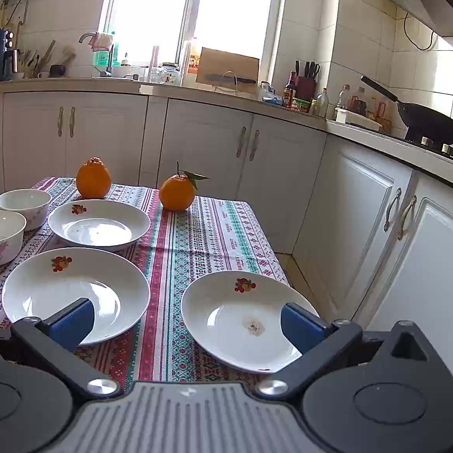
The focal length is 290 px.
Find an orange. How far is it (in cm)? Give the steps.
Position in the image: (93, 180)
Endpoints: (78, 190), (108, 170)
Apparent size = √((108 - 78)² + (190 - 170)²) = 36 px
True size ≈ 8.2 cm
Distance from the camera = focal length · true size / apparent size = 290 · 8.2 / 36 = 66.1 cm
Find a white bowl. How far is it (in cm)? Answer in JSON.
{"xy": [52, 278], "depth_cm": 36.6}
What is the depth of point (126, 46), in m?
1.52
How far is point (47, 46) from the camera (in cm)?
138.2
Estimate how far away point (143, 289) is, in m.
0.35
